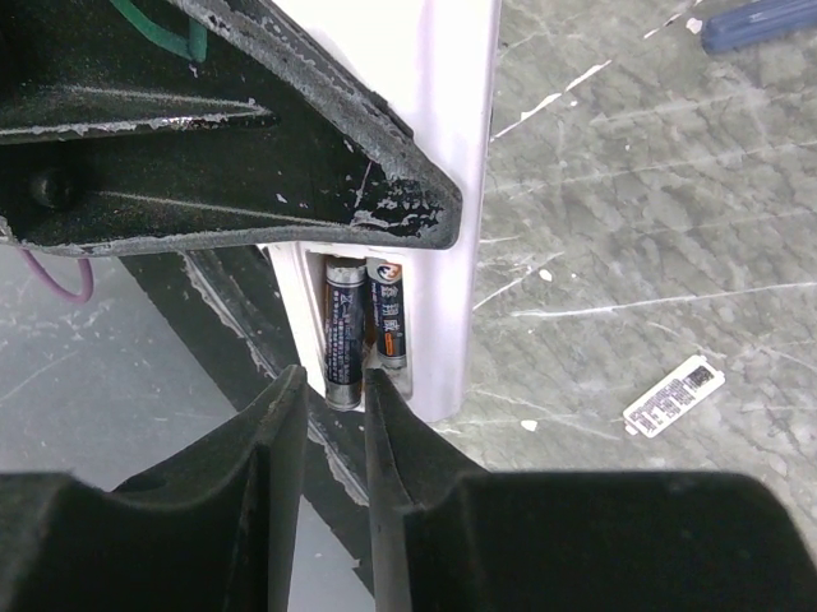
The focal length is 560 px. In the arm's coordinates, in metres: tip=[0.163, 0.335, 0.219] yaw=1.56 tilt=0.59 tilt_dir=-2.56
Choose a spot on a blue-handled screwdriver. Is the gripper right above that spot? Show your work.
Blue-handled screwdriver: pixel (764, 28)
Where the gripper would land: (333, 372)
Error right in the picture ≈ 0.126 m
Error up in the picture ≈ 0.094 m
Picture right, in the arm's axes = (cos(yaw), sin(yaw)) = (cos(1.56), sin(1.56)) = (0.011, 1.000)
Picture up, in the arm's axes = (-sin(yaw), cos(yaw)) = (-1.000, 0.011)
Move = error right · picture right + error up · picture up = 0.126 · (0.011, 1.000) + 0.094 · (-1.000, 0.011) = (-0.093, 0.127) m
Goal = tip + move = (0.163, 0.335) + (-0.093, 0.127) = (0.070, 0.462) m
Distance to move = √((-0.093)² + 0.127²) = 0.157 m
Lined up (within 0.02 m)? 0.157 ≥ 0.02, so no
